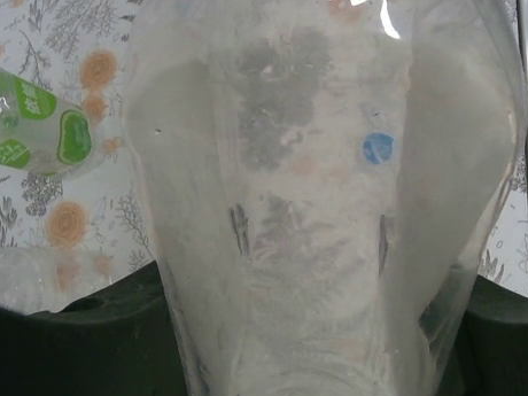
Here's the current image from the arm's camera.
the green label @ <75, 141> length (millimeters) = 44
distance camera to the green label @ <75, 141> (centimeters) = 36.1
